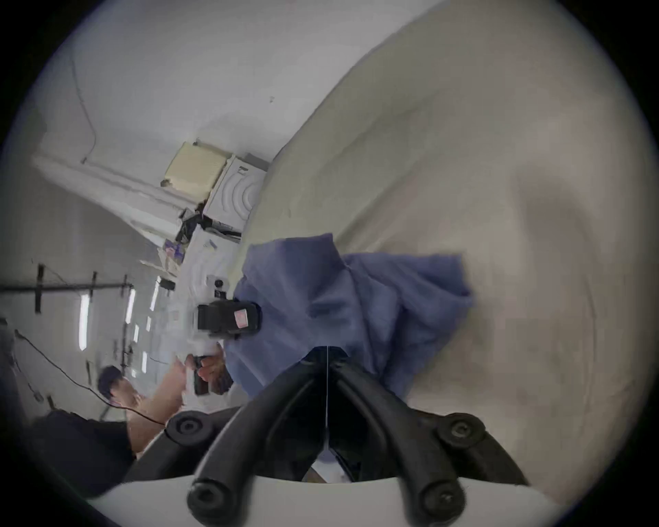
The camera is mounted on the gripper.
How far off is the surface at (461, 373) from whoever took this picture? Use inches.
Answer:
3.1 inches from the camera.
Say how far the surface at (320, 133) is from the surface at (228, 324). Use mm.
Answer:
I'd say 531 millimetres.
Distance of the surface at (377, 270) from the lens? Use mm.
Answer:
About 144 millimetres.
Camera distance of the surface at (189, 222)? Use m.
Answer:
1.178 metres, roughly.
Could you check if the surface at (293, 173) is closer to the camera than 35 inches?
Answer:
yes
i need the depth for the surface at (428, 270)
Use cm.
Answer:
Its depth is about 11.2 centimetres.
